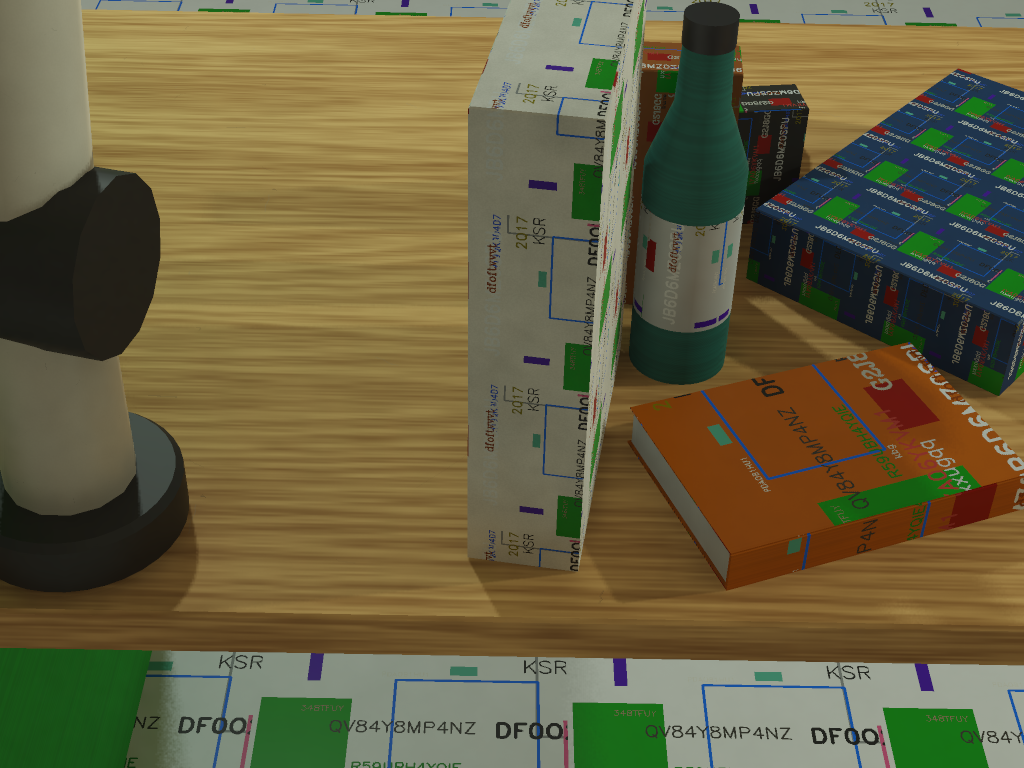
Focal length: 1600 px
Of the two, pixel (124,283) and the box located at (915,231), the farther is the box located at (915,231).
Of the two, the bottle located at (691,211) and pixel (773,41), the farther is pixel (773,41).
Of the two, pixel (922,377) and pixel (59,339), the farther is pixel (922,377).
Of the two, the book located at (824,463) and pixel (745,256), the farther is pixel (745,256).
Seen from the camera, pixel (686,218) lies at a depth of 90.6 cm.
In this image, the depth of pixel (684,413) is roughly 91.7 cm.
The Euclidean distance from pixel (922,377) to pixel (745,256) measures 18.6 cm.
The estimated distance from the bottle located at (691,211) to the book located at (824,463) is 15.9 cm.
